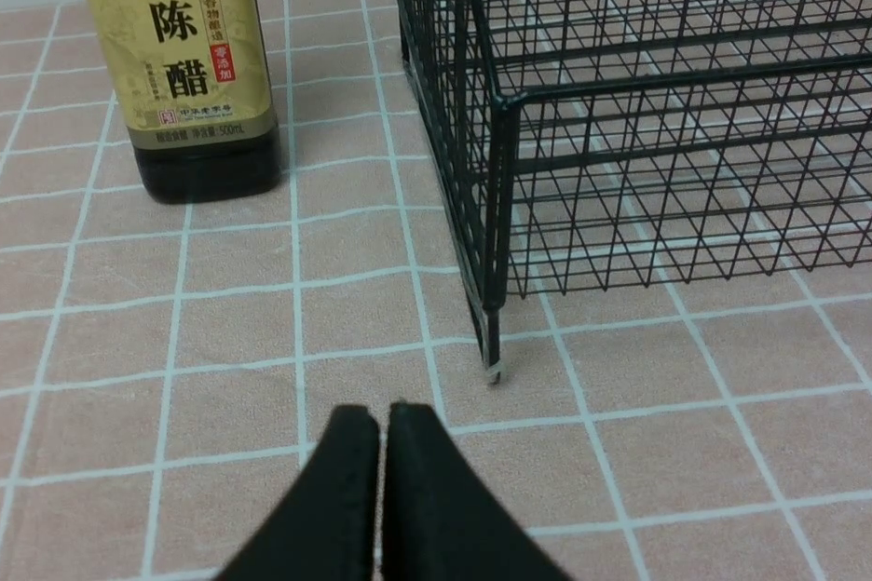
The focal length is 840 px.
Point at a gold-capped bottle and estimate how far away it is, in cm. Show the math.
Position in the image: (183, 50)
Opposite edges: (106, 61), (262, 34)
Size in pixels = √((262 − 106)² + (61 − 34)²) = 158 px
Real size ≈ 6.0 cm
Distance = focal length × real size / size in pixels = 840 × 6.0 / 158 = 31.9 cm
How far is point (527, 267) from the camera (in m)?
0.32
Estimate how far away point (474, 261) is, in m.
0.29
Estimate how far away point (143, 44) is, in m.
0.32
